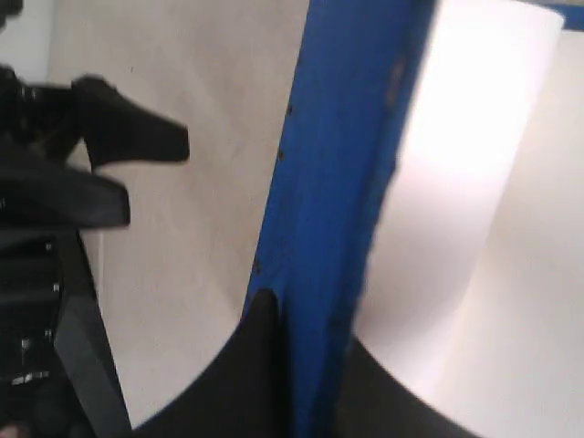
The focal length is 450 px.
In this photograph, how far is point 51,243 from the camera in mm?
569

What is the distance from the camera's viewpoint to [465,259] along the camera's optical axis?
14.5 cm

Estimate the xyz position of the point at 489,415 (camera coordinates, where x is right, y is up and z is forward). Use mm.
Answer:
(61, -65, 138)

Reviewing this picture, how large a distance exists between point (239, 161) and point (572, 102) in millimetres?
179

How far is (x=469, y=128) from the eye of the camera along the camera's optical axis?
0.139m

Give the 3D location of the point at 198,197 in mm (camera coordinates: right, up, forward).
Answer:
(-64, 2, 310)

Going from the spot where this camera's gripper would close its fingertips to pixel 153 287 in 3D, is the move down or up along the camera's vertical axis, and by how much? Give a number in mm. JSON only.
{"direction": "down", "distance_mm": 38}

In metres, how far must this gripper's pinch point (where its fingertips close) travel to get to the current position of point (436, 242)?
0.058

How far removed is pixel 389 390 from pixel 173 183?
0.295m

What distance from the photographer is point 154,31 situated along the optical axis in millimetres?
384

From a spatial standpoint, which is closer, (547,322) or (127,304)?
(547,322)

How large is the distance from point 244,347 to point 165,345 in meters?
0.290

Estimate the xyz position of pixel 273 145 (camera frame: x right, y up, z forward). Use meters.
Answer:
(-0.009, 0.029, 0.238)

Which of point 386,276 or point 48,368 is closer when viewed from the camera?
point 386,276

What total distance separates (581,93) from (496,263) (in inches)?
2.07

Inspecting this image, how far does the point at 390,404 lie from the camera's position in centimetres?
6.8

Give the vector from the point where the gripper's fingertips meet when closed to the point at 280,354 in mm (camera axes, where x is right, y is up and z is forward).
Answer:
(-4, 4, -32)

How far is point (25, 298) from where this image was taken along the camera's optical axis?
530mm

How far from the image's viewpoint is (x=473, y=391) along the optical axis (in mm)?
143

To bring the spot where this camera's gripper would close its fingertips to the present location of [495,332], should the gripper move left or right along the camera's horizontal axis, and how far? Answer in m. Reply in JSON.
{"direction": "right", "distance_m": 0.060}

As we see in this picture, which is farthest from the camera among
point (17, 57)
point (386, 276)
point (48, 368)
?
point (17, 57)

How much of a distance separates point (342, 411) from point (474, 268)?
0.094 meters

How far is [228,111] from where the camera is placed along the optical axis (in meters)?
0.277

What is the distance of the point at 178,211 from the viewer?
0.337 metres

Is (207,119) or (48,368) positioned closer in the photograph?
(207,119)

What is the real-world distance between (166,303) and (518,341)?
275 mm

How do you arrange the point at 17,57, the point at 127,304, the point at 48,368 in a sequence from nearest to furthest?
the point at 127,304, the point at 48,368, the point at 17,57
